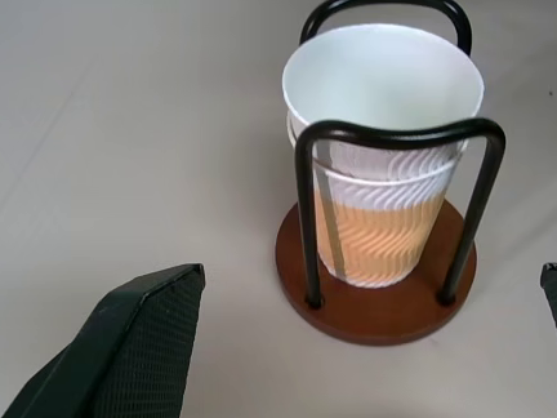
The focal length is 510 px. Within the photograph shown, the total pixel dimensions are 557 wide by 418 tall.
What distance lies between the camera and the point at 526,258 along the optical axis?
0.26 m

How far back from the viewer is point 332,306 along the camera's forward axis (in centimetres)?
24.1

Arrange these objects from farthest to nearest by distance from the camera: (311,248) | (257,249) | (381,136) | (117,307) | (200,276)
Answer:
(257,249), (311,248), (381,136), (200,276), (117,307)

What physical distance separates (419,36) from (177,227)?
0.16 meters

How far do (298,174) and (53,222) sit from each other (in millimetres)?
186

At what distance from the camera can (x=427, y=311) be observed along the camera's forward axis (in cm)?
23.4

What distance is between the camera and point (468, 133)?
0.15 m

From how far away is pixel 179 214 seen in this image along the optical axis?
296 mm

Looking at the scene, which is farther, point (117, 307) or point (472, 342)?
point (472, 342)

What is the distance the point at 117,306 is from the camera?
0.254ft

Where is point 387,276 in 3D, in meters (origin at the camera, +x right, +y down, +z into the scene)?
(0.051, 0.032, 0.235)

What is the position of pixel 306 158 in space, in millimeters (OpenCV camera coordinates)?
(9, -17, 170)

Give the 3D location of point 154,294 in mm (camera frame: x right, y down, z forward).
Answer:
(-20, 14, 82)

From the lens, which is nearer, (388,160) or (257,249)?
(388,160)

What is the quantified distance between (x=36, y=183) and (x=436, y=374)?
258 millimetres

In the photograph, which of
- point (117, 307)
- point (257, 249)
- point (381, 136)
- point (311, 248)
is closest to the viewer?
point (117, 307)

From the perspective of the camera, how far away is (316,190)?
199 millimetres

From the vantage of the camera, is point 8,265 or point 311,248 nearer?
point 311,248

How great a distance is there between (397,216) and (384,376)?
8.0 cm

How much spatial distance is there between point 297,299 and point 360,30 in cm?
12.4

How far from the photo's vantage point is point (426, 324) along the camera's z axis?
0.23 meters

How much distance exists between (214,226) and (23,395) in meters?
0.23

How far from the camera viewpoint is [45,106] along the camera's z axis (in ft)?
1.22
